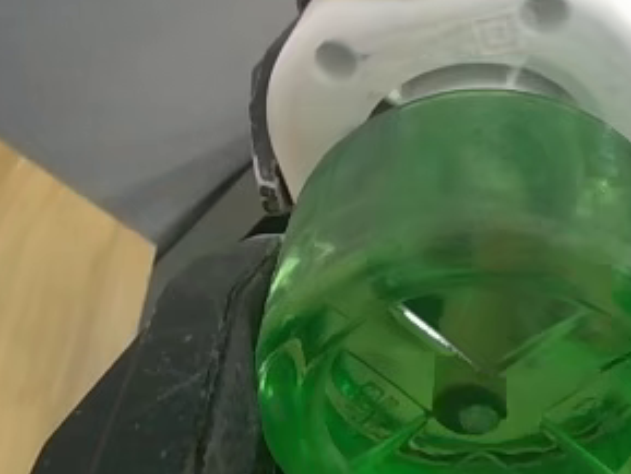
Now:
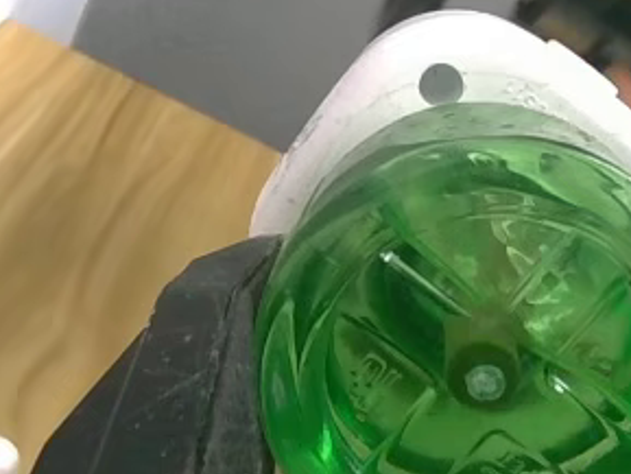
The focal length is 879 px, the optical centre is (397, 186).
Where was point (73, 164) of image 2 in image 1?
out of view
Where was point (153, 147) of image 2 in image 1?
out of view
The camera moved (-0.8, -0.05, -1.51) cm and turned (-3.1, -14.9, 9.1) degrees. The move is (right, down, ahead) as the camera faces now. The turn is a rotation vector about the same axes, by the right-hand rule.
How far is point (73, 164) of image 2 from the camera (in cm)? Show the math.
Match in image 1: out of view, so can't triangulate
Depth ≈ 48.3 cm
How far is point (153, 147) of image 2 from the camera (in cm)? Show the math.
Match in image 1: out of view, so can't triangulate
Depth ≈ 53.5 cm
